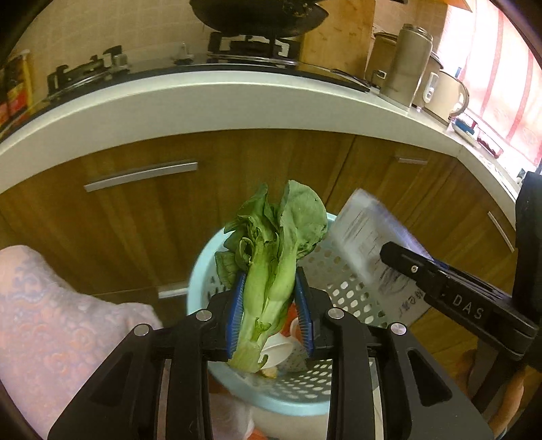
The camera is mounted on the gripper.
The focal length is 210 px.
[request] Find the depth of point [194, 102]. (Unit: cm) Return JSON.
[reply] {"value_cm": 15.7}
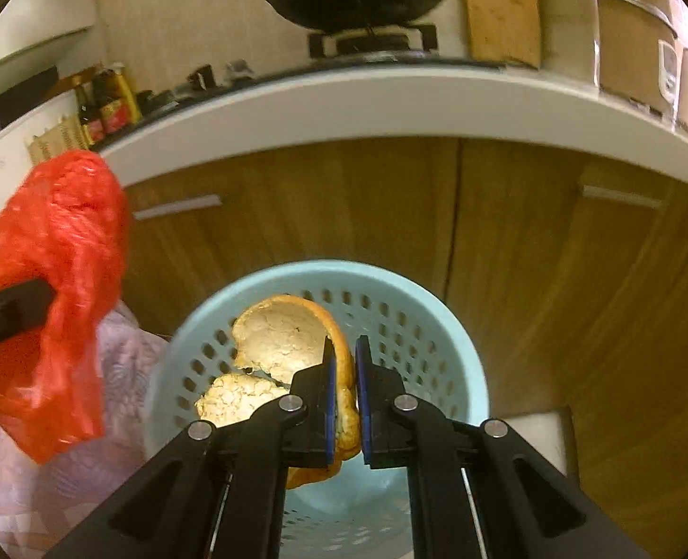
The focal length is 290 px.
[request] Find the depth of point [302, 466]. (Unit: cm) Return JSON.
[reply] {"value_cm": 6.4}
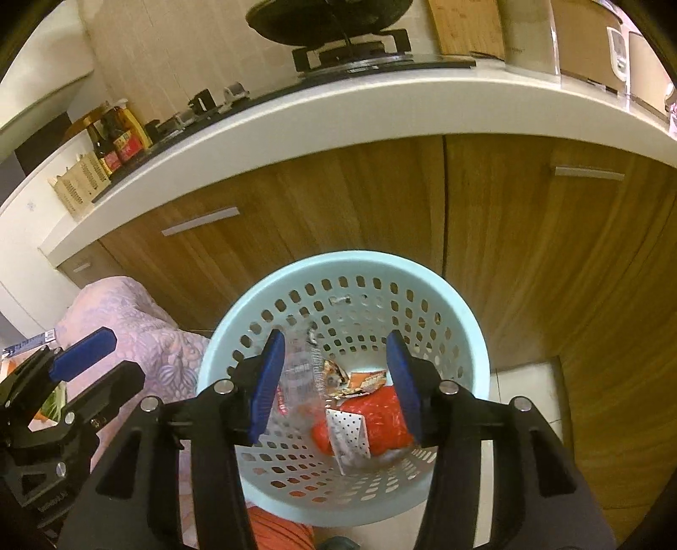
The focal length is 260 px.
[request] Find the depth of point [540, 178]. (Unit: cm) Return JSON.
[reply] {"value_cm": 21.1}
